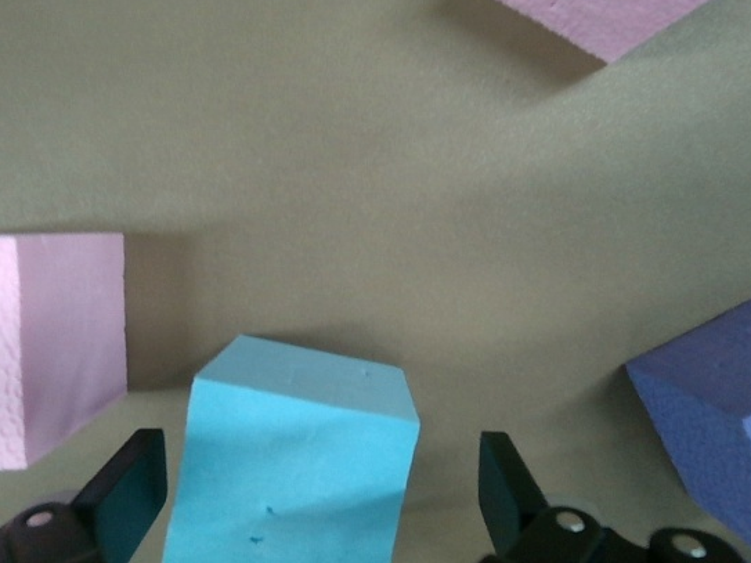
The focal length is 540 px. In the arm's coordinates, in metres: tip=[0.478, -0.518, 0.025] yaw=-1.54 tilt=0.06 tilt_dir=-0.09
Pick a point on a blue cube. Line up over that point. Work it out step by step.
Blue cube: at (291, 475)
Spot straight below the gripper: (322, 461)
Gap right in the image ≈ -0.006 m
Gap up in the image ≈ 0.008 m, ignoring height (the point only appears below the landing spot because of the viewpoint)
Image right, in the arm's axes = (cos(yaw), sin(yaw)) = (cos(-1.54), sin(-1.54)) = (0.031, -1.000)
Image up, in the arm's axes = (-sin(yaw), cos(yaw)) = (1.000, 0.031)
Move = gap right * image right + gap up * image up = -0.006 * (0.031, -1.000) + 0.008 * (1.000, 0.031) = (0.008, 0.006) m
Goal = tip + move = (0.478, -0.518) + (0.008, 0.006) = (0.486, -0.512) m
Length of the move = sqrt(0.008^2 + 0.006^2) = 0.010 m
Lined up to begin with (within 0.02 m)? 0.010 < 0.02, so yes
